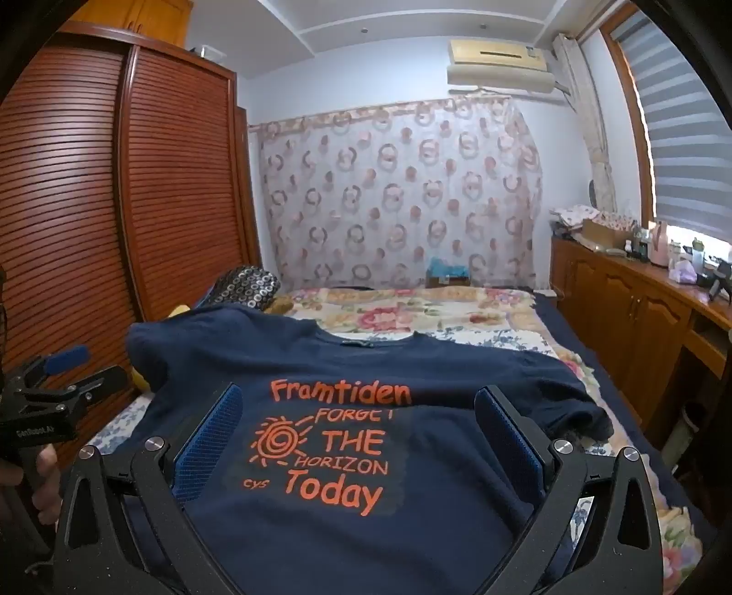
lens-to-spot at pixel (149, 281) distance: 81.6 centimeters
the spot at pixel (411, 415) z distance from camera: 28.7 centimeters
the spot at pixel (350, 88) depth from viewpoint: 180.5 centimeters
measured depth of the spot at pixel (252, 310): 48.2 centimeters
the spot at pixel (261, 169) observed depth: 217.6 centimeters
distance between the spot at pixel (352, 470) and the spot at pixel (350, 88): 247.6 centimeters
